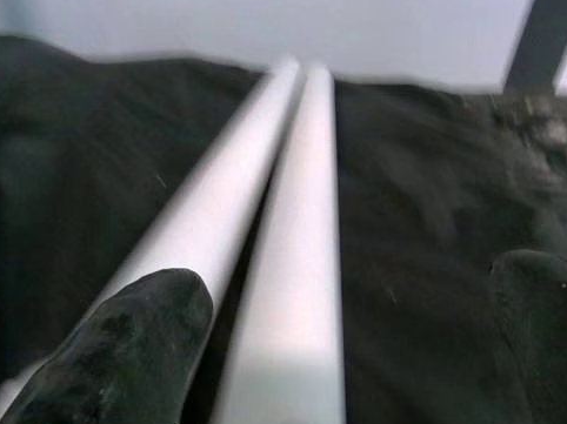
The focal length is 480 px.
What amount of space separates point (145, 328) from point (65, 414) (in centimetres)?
1.8

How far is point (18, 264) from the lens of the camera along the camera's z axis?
7.97 inches

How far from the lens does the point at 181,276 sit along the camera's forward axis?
3.79 inches

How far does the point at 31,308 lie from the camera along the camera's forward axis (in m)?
0.184

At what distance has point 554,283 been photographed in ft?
0.254

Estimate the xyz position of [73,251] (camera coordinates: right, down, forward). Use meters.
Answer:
(-0.094, 0.018, 0.216)

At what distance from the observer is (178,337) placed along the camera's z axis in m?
0.085

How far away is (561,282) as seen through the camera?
0.076 meters

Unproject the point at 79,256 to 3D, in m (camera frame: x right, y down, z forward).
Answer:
(-0.091, 0.020, 0.215)

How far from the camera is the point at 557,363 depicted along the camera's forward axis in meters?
0.073

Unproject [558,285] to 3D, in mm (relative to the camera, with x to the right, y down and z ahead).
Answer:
(46, 13, 77)

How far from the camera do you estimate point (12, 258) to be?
0.204 meters

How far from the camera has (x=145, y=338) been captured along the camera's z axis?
7.2 centimetres

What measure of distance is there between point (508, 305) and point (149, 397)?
2.73 inches
